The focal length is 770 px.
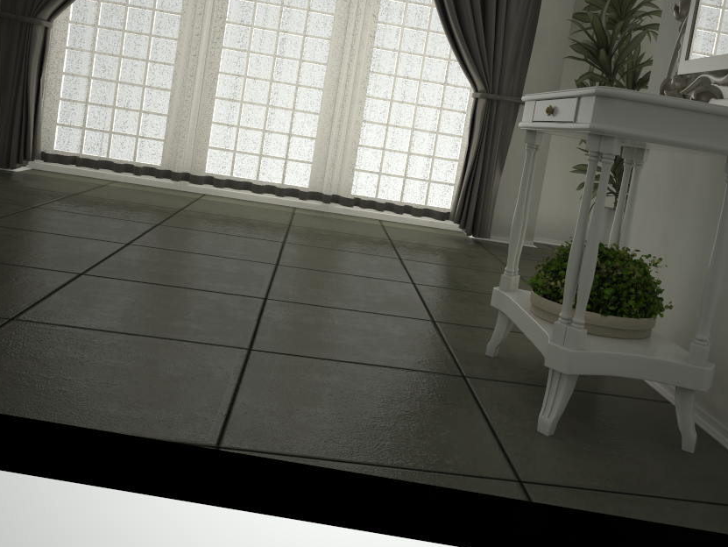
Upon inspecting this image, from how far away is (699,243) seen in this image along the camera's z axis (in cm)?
219

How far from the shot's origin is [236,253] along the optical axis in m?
3.38

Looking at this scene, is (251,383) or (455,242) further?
(455,242)

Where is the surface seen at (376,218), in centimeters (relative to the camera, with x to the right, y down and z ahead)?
(9, -38, 535)

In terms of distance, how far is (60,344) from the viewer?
75.8 inches

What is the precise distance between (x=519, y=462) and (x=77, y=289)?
148 centimetres

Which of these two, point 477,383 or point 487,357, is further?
point 487,357

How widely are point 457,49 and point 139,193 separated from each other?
217 cm

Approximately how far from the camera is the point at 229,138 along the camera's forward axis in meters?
4.85

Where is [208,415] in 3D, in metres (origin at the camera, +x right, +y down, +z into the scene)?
(-0.32, 0.29, 1.64)

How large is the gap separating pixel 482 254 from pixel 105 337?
2.81 meters

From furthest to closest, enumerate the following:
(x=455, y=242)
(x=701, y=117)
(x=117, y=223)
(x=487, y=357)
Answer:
(x=455, y=242) > (x=117, y=223) > (x=487, y=357) > (x=701, y=117)

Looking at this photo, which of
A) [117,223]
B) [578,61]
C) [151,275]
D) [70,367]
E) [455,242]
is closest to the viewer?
[70,367]

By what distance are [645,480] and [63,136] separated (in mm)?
4245

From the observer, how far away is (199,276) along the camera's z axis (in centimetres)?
285

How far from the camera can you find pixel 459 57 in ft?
15.4

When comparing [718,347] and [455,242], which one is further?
[455,242]

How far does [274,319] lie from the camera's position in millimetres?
2437

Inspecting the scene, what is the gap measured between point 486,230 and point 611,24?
1.57 m

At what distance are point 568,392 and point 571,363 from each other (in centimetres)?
9

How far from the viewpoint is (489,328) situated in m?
2.74

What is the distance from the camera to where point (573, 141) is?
5.38 metres

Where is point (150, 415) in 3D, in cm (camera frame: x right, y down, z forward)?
(-43, 28, 160)
